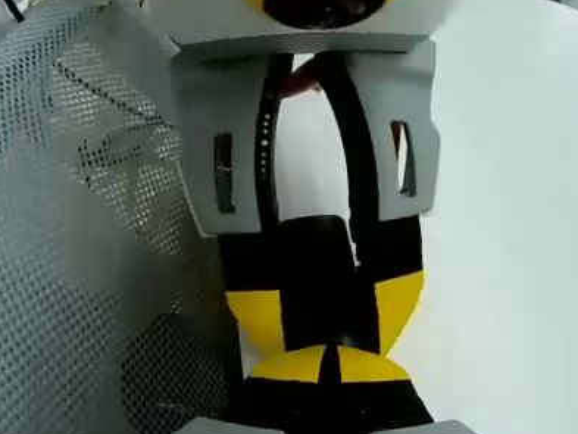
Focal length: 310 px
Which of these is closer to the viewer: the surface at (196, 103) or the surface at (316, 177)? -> The surface at (196, 103)
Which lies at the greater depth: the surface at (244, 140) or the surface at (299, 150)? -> The surface at (299, 150)
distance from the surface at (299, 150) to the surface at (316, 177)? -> 0.028 m
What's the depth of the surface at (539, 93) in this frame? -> 0.235 m
